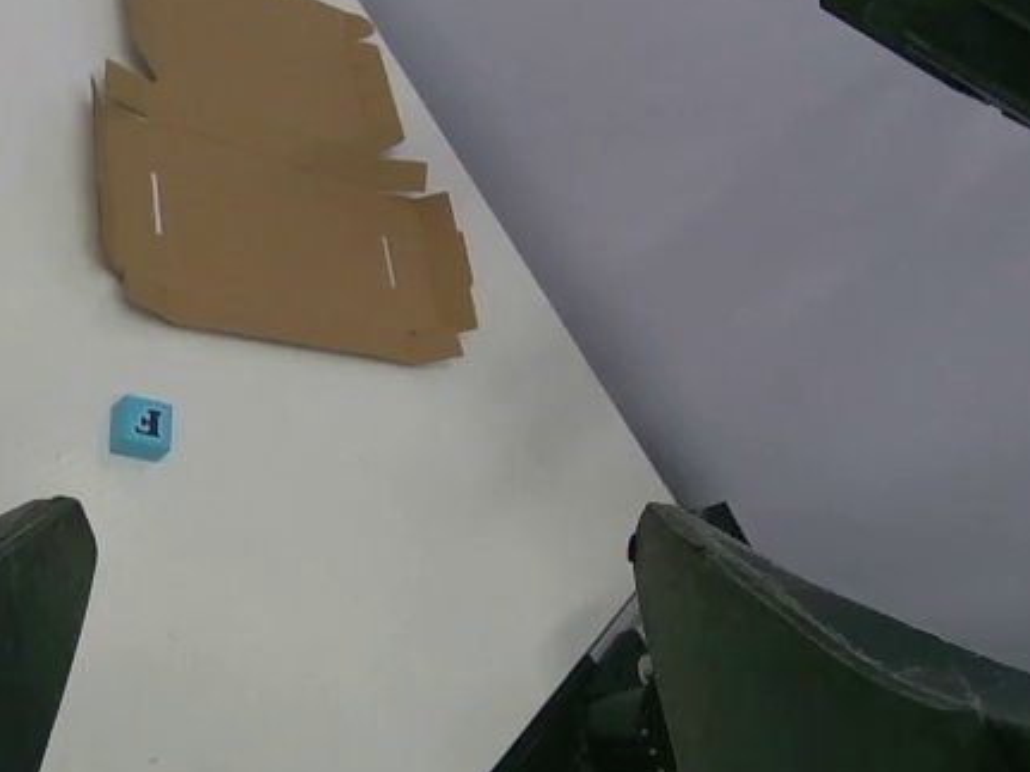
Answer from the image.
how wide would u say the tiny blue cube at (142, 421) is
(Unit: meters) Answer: roughly 0.032 meters
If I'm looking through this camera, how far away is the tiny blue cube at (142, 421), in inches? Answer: roughly 20.5 inches
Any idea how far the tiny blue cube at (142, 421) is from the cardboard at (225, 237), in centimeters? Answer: roughly 16.9 centimeters
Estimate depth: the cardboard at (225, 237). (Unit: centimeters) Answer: roughly 63.4 centimeters
